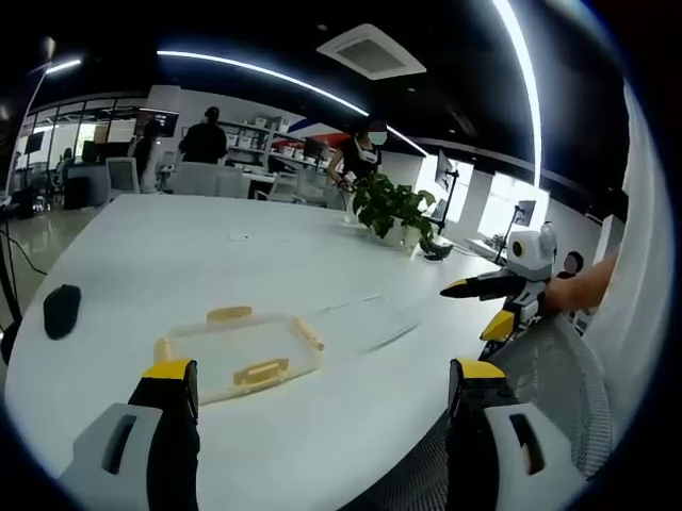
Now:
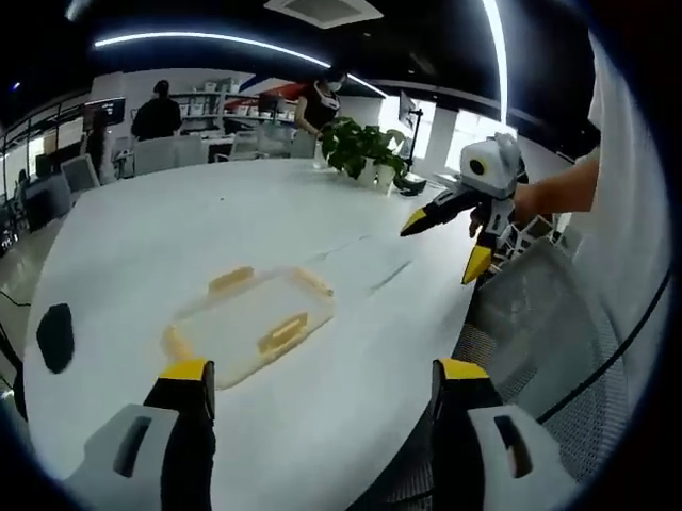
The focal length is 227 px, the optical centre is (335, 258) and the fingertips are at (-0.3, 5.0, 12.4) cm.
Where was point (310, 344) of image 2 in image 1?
[287, 388]
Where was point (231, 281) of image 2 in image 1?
[228, 316]
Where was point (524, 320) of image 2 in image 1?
[527, 396]
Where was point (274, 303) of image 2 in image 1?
[263, 345]
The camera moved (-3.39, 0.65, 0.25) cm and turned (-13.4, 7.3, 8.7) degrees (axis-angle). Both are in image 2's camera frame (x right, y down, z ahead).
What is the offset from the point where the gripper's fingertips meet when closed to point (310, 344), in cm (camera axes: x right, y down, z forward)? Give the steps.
In image 1: (287, 388)
Lens distortion: too large to triangulate
Estimated depth ≈ 21.8 cm
Right of the camera ≈ -2.6 cm
Down from the camera ≈ 8.8 cm
From the fingertips = (right, down, depth) - fingertips = (-2.6, 8.8, 21.8) - (-0.3, 5.0, 12.4) = (-2.3, 3.8, 9.4) cm
Is that point where the fingertips would close? no
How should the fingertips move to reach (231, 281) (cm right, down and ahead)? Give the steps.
In image 1: (228, 316)
Lens distortion: too large to triangulate
Estimated depth ≈ 26.1 cm
Right of the camera ≈ -13.0 cm
Down from the camera ≈ 2.9 cm
From the fingertips = (right, down, depth) - fingertips = (-13.0, 2.9, 26.1) - (-0.3, 5.0, 12.4) = (-12.7, -2.1, 13.7) cm
Is that point where the fingertips would close? no
